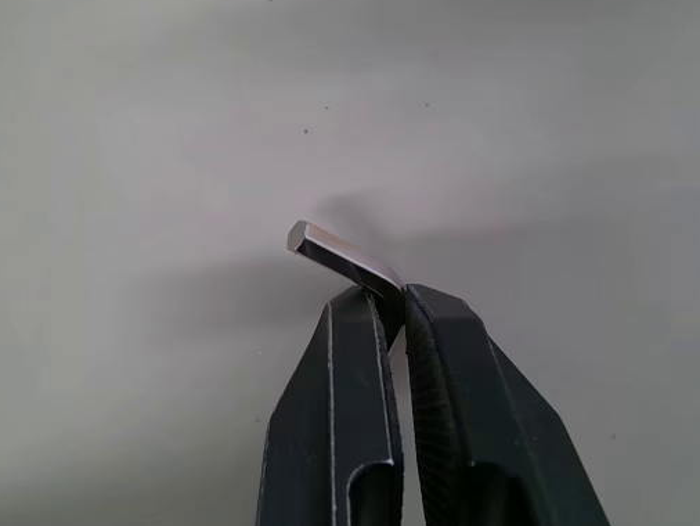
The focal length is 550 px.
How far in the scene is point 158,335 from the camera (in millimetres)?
96

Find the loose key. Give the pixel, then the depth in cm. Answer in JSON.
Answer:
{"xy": [345, 258], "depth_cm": 9.2}

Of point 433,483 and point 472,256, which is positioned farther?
point 472,256

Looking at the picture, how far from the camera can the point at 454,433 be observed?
0.064 meters

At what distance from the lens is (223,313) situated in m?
0.097

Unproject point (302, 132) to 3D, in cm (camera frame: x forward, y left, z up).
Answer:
(10.1, 0.9, 2.4)

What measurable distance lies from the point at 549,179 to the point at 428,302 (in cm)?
3.6

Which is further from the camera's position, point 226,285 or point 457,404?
point 226,285

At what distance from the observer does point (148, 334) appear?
9.6 cm

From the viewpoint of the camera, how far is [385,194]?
10.1 cm

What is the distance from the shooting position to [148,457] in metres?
0.093

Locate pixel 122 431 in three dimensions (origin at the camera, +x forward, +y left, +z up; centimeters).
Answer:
(9.3, 4.0, -3.0)

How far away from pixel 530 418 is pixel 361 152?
5.7 cm

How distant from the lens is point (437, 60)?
0.345ft

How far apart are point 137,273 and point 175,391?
0.87 inches

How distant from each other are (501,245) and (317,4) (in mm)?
57

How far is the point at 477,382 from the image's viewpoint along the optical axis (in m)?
0.068

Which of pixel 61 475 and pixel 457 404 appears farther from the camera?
pixel 61 475
